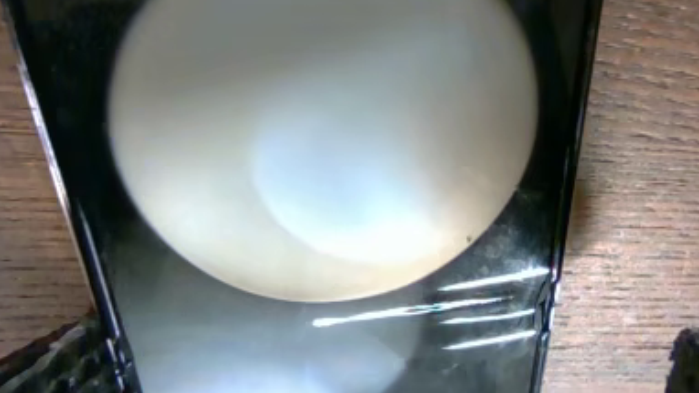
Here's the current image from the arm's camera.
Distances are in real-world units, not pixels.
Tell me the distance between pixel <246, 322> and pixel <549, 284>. 5.4cm
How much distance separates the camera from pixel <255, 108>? 7.8cm or so.
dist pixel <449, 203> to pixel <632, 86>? It's about 3.7cm.
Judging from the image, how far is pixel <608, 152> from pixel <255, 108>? 6.1cm
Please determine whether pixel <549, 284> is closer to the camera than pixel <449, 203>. No.
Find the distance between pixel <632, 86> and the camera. 9.3cm from the camera.
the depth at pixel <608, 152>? Around 9.9cm.
